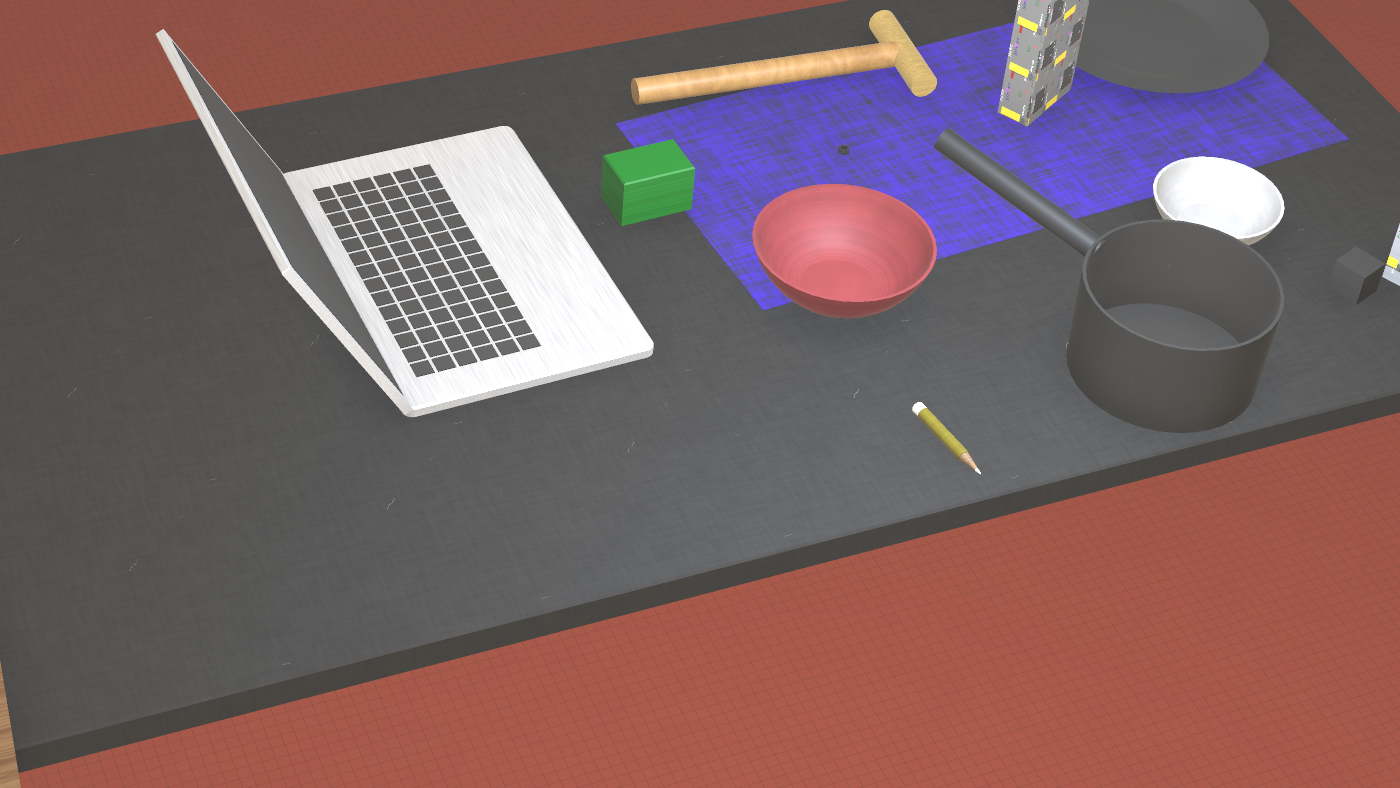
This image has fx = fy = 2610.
Depth of the pot near (1158, 302) from the viewer, in m? A rough figure will do. Number only.

2.3

Depth of the plate near (1172, 43) from the viewer, in m? A rough figure will do. Number only.

2.6

What's the camera's distance to the bowl near (1219, 197), in m? A rough figure will do. Number only.

2.4

Give an estimate of the distance between the block near (647, 182) and the bowl near (1219, 197). In m, please. A rough figure will do. Number only.

0.5

How long would a straight line from the pot near (1158, 302) to the plate near (1172, 43) be, in m? A rough figure will do. Number only.

0.4

